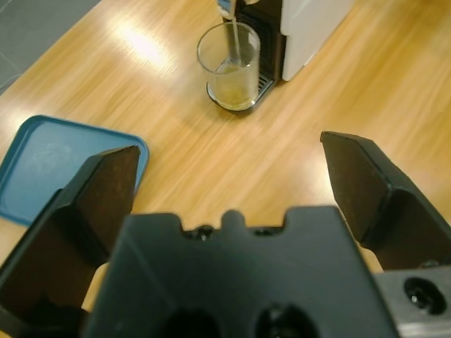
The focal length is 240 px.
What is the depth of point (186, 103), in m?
0.377
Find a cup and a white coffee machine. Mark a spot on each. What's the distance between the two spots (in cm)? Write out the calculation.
Cup: pixel (228, 48), depth ≈ 30.1 cm
White coffee machine: pixel (293, 0), depth ≈ 22.5 cm
Offset in the image plane ≈ 6.3 cm
Depth offset = 30.1 − 22.5 = 7.6 cm
Straight-line distance = √(offset in the image plane² + depth offset²) = √(6.3² + 7.6²) = 9.9 cm
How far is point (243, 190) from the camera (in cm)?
32.5
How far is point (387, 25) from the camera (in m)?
0.375
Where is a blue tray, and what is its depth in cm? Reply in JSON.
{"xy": [50, 147], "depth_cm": 38.0}
